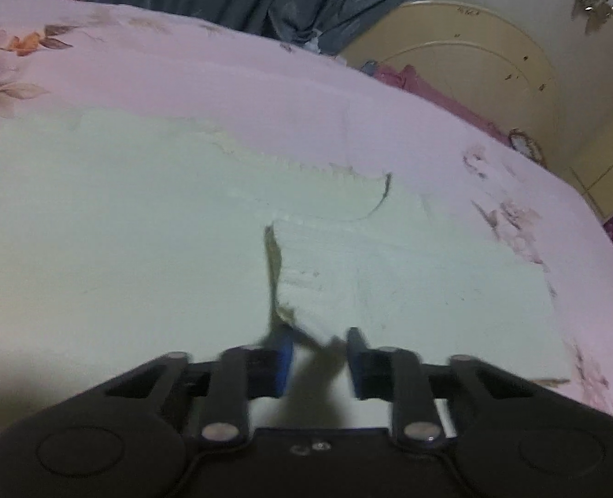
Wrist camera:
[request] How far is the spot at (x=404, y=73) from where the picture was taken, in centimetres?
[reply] About 146.3 cm.
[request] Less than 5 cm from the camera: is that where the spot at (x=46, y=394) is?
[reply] No.
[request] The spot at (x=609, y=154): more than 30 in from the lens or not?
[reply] Yes.
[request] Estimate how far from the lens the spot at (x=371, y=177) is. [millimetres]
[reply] 283 mm from the camera.
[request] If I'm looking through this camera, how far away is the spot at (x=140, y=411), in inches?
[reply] I'd say 2.5 in.
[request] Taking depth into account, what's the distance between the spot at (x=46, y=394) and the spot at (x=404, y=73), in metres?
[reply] I get 1.737 m.
